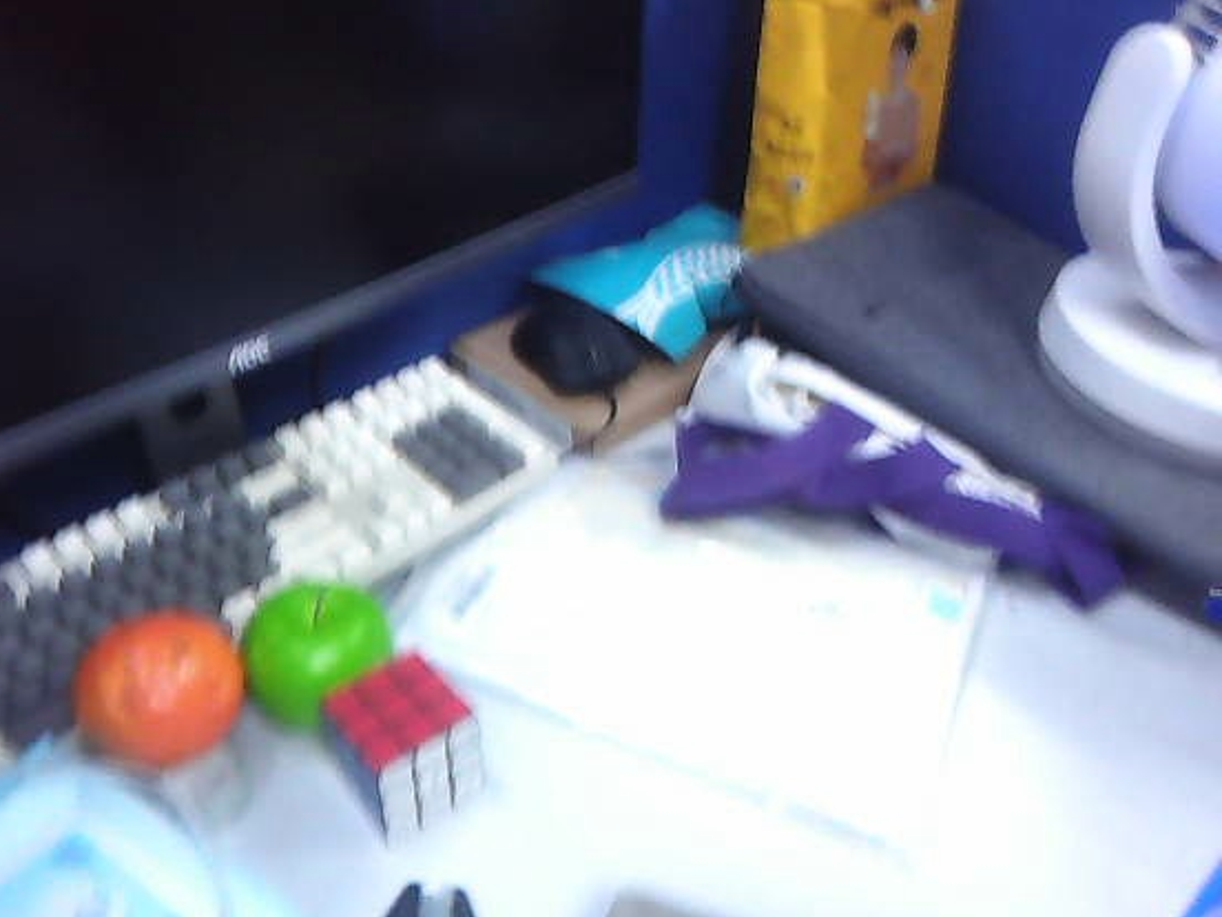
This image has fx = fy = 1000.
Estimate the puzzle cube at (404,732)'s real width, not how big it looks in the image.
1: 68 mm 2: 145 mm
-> 1: 68 mm
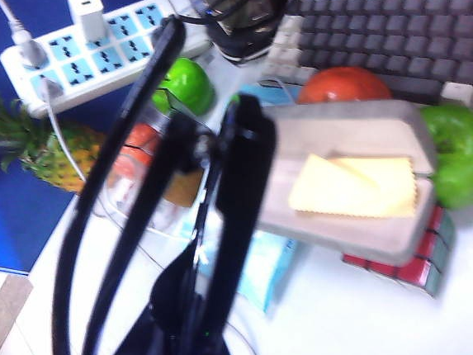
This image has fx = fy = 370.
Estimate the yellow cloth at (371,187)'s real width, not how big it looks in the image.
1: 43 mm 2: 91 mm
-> 1: 43 mm
